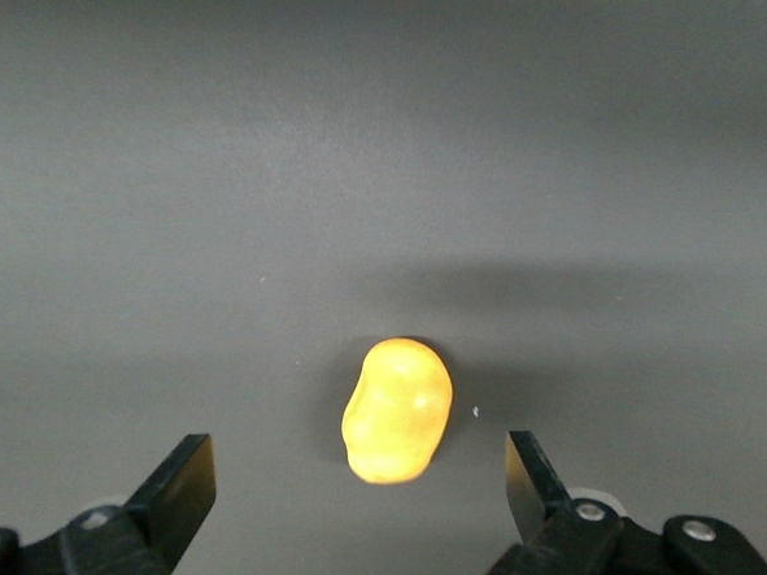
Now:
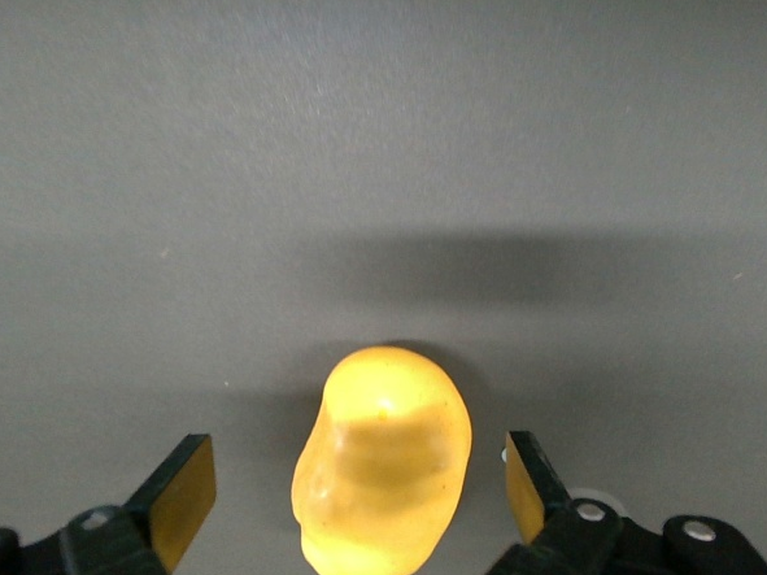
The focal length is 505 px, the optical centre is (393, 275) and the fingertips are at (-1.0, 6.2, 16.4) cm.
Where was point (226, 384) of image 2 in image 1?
[297, 363]
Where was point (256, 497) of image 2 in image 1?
[313, 438]
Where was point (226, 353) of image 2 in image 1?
[298, 343]
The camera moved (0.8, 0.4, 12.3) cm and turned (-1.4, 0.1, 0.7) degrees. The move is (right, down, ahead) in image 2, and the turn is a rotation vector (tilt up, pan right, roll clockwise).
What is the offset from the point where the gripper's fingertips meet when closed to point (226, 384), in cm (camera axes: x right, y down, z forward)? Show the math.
In image 1: (297, 363)
Lens distortion: small
Corrected for the turn = (297, 363) rotated by (1.4, -0.1, -0.7) degrees = (297, 352)
Parallax in x = 297 − 226 = 71 px
Pixels from centre = 297 − 393 = -96 px
Depth = (focal length × move right − pixels from centre × move ahead) / parallax = (505 × 0.8 − (-96) × 12.3) / 71 = (404 − (-1180.8)) / 71 = 1584.8 / 71 = 22.3 cm
Right of the camera = (x − centre x) × depth / focal length = (226 − 393) × 22.3 / 505 = -7.4 cm
Down from the camera = (y − centre y) × depth / focal length = (384 − 275) × 22.3 / 505 = 4.8 cm
From the fingertips = (right, down, depth) − fingertips = (-7.4, 4.8, 22.3) − (-1.0, 6.2, 16.4) = (-6.4, -1.4, 5.9) cm
Would the fingertips close on that exact spot? no
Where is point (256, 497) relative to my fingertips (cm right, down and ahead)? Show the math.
In image 1: (313, 438)
Lens distortion: small
Corrected for the turn = (313, 438) rotated by (1.4, -0.1, -0.7) degrees = (315, 425)
Parallax in y = 425 − 497 = -72 px
Pixels from centre = 425 − 275 = 150 px
Depth = (focal length × move down − pixels from centre × move ahead) / parallax = (505 × 0.4 − 150 × 12.3) / (-72) = (202 − 1845) / (-72) = -1643 / (-72) = 22.8 cm
Right of the camera = (x − centre x) × depth / focal length = (256 − 393) × 22.8 / 505 = -6.2 cm
Down from the camera = (y − centre y) × depth / focal length = (497 − 275) × 22.8 / 505 = 10.0 cm
From the fingertips = (right, down, depth) − fingertips = (-6.2, 10.0, 22.8) − (-1.0, 6.2, 16.4) = (-5.2, 3.8, 6.4) cm
Would the fingertips close on that exact spot? no
